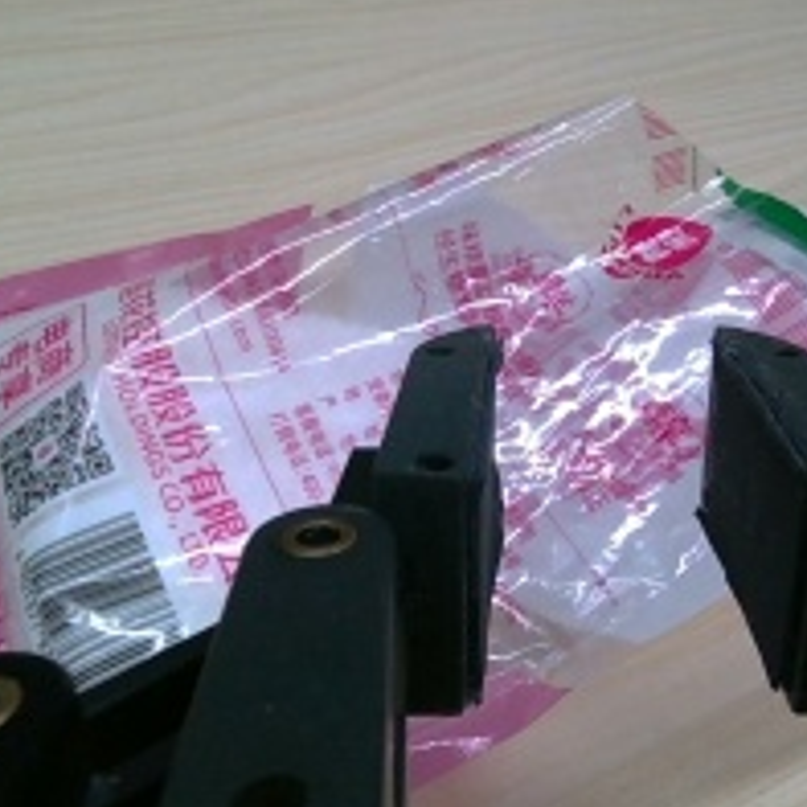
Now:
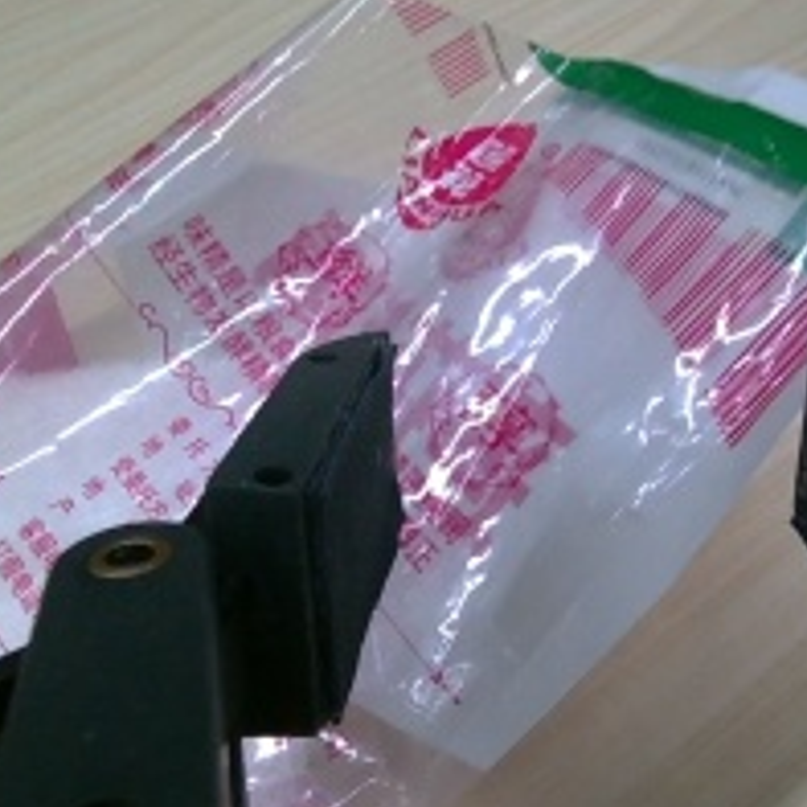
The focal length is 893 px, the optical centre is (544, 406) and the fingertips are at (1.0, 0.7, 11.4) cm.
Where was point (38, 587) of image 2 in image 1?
[303, 454]
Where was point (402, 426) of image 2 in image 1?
[587, 410]
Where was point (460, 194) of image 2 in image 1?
[651, 260]
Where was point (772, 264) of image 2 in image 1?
out of view
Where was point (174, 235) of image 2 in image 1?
[454, 230]
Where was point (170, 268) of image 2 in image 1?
[442, 252]
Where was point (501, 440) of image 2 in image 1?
[665, 436]
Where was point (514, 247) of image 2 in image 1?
[677, 308]
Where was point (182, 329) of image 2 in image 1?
[436, 300]
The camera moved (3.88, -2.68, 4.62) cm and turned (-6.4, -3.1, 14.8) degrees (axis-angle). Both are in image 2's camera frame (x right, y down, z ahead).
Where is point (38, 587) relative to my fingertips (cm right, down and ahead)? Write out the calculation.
Same point in image 1: (303, 454)
Lens distortion: small
Without the rotation = (303, 454) rotated by (6.4, 3.1, -14.8) degrees = (362, 408)
Parallax in x = 362 − 38 = 324 px
Pixels from centre = 362 − 544 = -182 px
Depth = (focal length × move right − pixels from centre × move ahead) ÷ parallax = (893 × 3.88 − (-182) × 4.62) ÷ 324 = (3464.84 − (-840.84)) ÷ 324 = 4305.68 ÷ 324 = 13.3 cm
Right of the camera = (x − centre x) × depth ÷ focal length = (38 − 544) × 13.3 ÷ 893 = -7.5 cm
Down from the camera = (y − centre y) × depth ÷ focal length = (587 − 406) × 13.3 ÷ 893 = 2.7 cm
Offset = (right, down, depth) − fingertips = (-7.5, 2.7, 13.3) − (1.0, 0.7, 11.4) = (-8.5, 2.0, 1.9) cm
Would the fingertips close on that exact spot? no
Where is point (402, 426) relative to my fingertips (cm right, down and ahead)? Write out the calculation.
Same point in image 1: (587, 410)
Lens distortion: small
Without the rotation = (587, 410) rotated by (6.4, 3.1, -14.8) degrees = (622, 293)
Parallax in x = 622 − 402 = 220 px
Pixels from centre = 622 − 544 = 78 px
Depth = (focal length × move right − pixels from centre × move ahead) ÷ parallax = (893 × 3.88 − 78 × 4.62) ÷ 220 = (3464.84 − 360.36) ÷ 220 = 3104.48 ÷ 220 = 14.1 cm
Right of the camera = (x − centre x) × depth ÷ focal length = (402 − 544) × 14.1 ÷ 893 = -2.2 cm
Down from the camera = (y − centre y) × depth ÷ focal length = (426 − 406) × 14.1 ÷ 893 = 0.3 cm
Offset = (right, down, depth) − fingertips = (-2.2, 0.3, 14.1) − (1.0, 0.7, 11.4) = (-3.2, -0.4, 2.7) cm
Would the fingertips close on that exact spot? no
